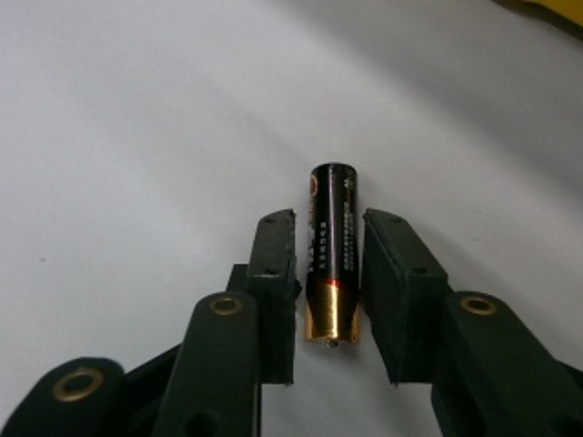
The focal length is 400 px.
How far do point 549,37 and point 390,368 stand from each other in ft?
0.459

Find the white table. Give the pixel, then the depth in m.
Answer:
(93,137), 0.134 m

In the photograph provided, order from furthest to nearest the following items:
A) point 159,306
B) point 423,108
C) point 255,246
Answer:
point 423,108
point 159,306
point 255,246

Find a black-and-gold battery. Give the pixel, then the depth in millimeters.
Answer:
(330,254), 95 millimeters

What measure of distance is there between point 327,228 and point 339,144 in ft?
0.128

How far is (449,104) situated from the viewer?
0.134 metres

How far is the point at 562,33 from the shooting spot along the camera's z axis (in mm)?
145

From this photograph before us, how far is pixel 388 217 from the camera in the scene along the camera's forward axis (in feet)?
0.300

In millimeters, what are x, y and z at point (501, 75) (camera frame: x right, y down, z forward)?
(74, -51, 138)

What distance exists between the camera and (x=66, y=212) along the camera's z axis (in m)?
0.124

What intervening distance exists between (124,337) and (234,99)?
0.084m

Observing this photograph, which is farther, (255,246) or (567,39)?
(567,39)

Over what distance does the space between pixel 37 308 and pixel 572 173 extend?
0.543ft

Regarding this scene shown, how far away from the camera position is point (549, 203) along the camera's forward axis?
119 mm

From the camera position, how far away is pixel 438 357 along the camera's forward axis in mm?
72

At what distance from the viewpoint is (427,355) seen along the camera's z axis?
73 millimetres

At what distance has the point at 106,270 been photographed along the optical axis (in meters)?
0.116

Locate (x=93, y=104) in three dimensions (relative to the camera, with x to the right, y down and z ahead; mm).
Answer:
(-69, -40, 139)

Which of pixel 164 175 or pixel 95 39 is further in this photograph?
pixel 95 39
